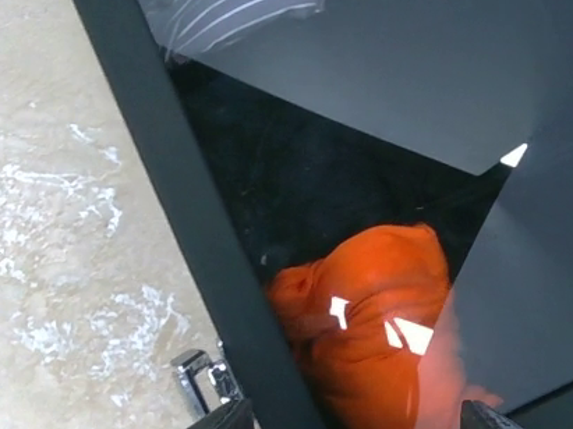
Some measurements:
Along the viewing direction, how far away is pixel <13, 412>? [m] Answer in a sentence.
Along the camera's viewing axis, pixel <13, 412> is 0.275 metres out.
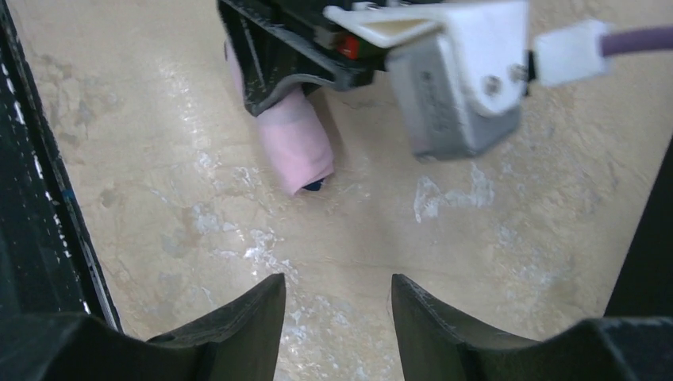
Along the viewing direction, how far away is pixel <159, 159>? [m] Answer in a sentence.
Along the camera's viewing axis, pixel <159, 159> is 0.260 metres out.
